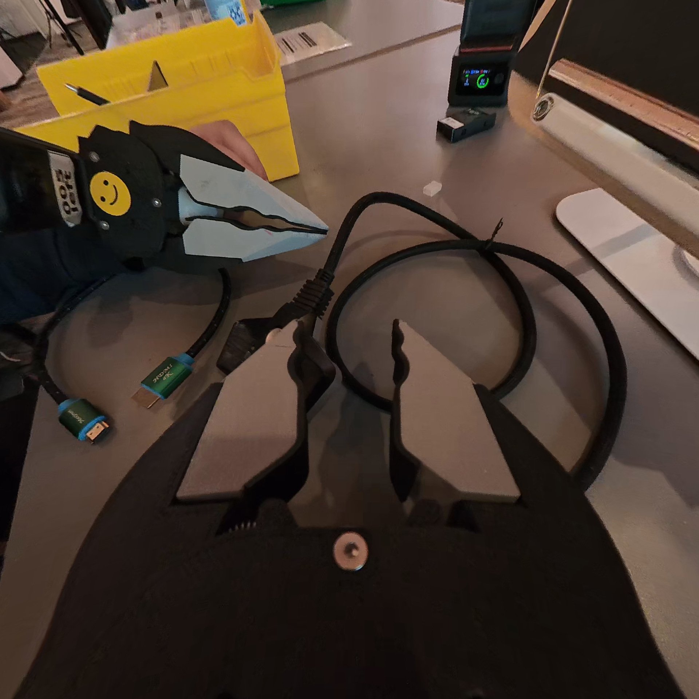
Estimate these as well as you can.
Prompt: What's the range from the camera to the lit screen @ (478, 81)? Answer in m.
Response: 0.352 metres or so.

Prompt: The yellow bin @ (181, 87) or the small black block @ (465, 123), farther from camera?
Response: The more distant is the small black block.

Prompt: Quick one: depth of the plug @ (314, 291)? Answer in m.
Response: I'd say 0.187 metres.

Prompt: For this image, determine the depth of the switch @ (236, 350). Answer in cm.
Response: About 19.6 centimetres.

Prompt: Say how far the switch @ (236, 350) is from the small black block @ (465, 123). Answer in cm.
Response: Estimated: 35.8 centimetres.

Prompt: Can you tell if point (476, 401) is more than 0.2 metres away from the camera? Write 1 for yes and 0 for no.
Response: 0

